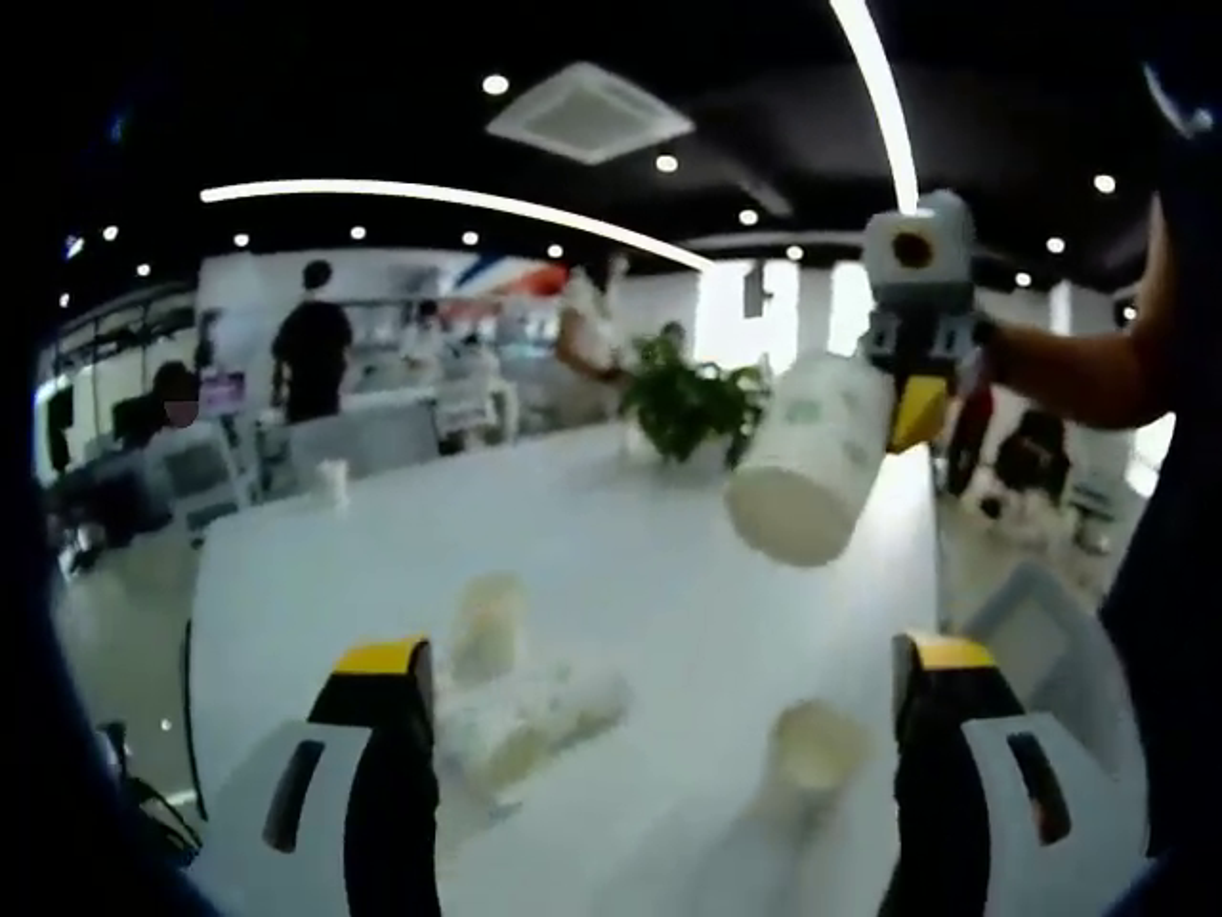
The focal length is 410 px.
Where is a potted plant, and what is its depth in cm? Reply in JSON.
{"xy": [692, 405], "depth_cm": 82.5}
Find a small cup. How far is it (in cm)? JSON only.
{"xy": [335, 478], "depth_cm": 66.8}
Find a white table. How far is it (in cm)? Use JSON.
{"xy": [631, 554], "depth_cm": 60.1}
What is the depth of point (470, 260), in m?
4.428
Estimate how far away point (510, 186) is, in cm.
315.1
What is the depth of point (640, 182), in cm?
330.0
